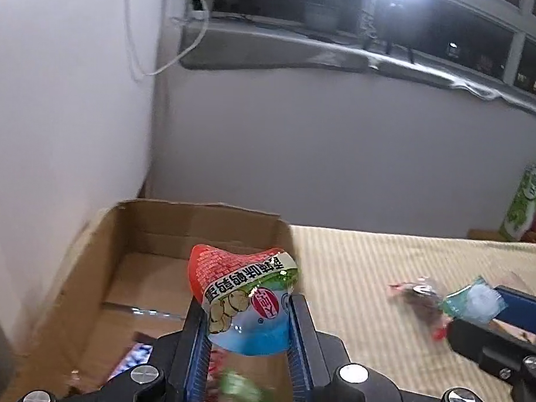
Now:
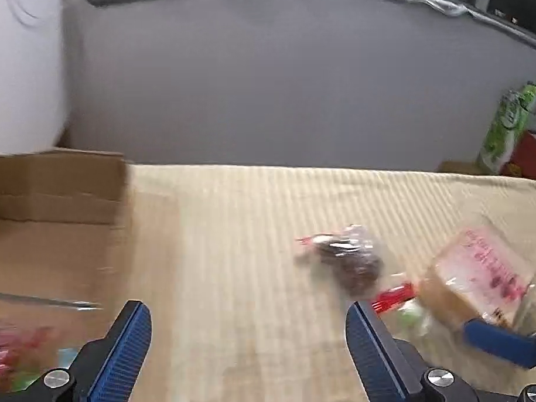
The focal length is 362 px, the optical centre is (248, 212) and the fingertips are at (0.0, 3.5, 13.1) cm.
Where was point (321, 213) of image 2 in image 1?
[400, 268]
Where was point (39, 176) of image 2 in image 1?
[196, 222]
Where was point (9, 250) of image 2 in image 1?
[166, 280]
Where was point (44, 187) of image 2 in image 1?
[198, 232]
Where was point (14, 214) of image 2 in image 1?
[164, 250]
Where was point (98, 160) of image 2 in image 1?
[256, 217]
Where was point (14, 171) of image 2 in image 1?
[174, 216]
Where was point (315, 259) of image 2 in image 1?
[400, 300]
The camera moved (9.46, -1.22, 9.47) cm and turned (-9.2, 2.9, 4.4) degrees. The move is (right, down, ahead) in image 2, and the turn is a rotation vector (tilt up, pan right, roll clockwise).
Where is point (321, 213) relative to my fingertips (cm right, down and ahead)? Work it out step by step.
Same point in image 1: (400, 268)
Lens distortion: too large to triangulate
Depth by eye ≈ 30.7 cm
Right of the camera = (x − centre x) × depth / focal length = (321 − 248) × 30.7 / 362 = 6.2 cm
Down from the camera = (y − centre y) × depth / focal length = (213 − 212) × 30.7 / 362 = 0.1 cm
Offset = (right, down, depth) − fingertips = (6.2, 0.1, 30.7) − (0.0, 3.5, 13.1) = (6.2, -3.4, 17.6) cm
If I closed now, would that point be between the fingertips? no
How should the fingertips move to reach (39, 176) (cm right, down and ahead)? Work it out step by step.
Same point in image 1: (196, 222)
Lens distortion: too large to triangulate
Depth by eye ≈ 24.1 cm
Right of the camera ≈ -15.8 cm
Down from the camera ≈ -2.8 cm
Offset = (right, down, depth) − fingertips = (-15.8, -2.8, 24.1) − (0.0, 3.5, 13.1) = (-15.8, -6.3, 11.0) cm
If I closed now, would that point be between the fingertips? no
